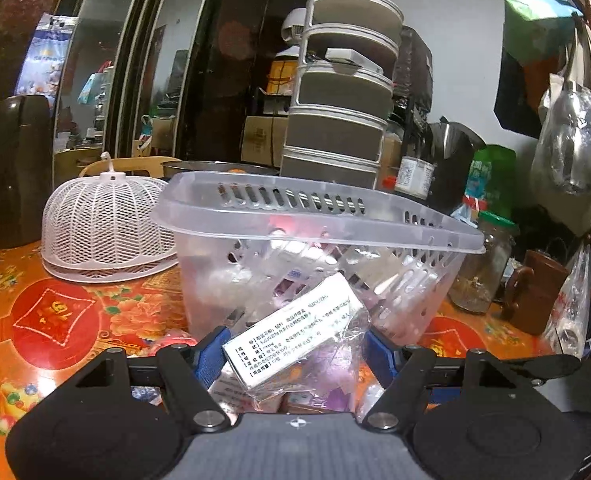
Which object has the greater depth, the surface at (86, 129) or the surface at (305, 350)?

the surface at (86, 129)

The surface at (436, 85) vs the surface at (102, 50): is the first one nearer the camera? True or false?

true

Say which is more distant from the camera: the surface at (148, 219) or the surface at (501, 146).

the surface at (501, 146)

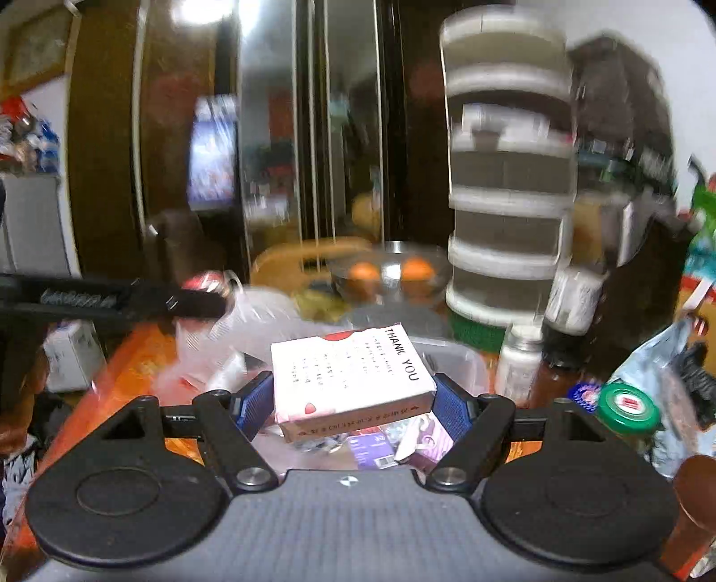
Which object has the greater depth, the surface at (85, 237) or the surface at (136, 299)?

the surface at (85, 237)

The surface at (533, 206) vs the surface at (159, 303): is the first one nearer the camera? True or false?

false

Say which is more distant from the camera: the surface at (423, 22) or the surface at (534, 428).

the surface at (423, 22)

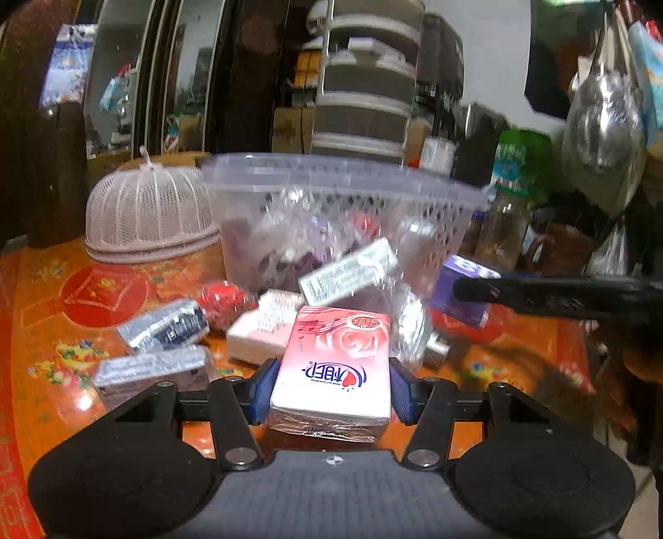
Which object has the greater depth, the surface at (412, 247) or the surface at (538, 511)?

the surface at (412, 247)

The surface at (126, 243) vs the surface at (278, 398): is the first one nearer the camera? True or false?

false

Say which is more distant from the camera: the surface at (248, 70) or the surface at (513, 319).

the surface at (248, 70)

